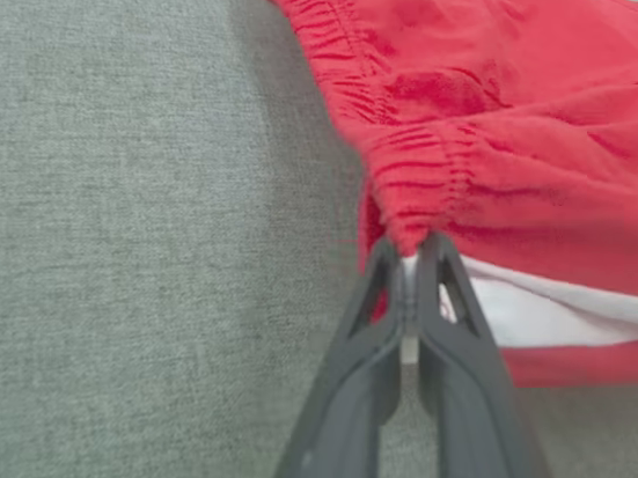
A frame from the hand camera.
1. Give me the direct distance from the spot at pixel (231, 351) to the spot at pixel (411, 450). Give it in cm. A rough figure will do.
6
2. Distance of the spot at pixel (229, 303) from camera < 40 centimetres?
Yes.
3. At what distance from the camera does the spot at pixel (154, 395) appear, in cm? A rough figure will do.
14
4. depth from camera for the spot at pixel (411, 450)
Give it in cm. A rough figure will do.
15
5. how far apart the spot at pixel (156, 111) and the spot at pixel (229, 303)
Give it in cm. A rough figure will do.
7
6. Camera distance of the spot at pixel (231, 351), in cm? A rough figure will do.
15
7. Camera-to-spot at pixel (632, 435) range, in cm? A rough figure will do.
17
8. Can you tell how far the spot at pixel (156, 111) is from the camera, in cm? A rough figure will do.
19
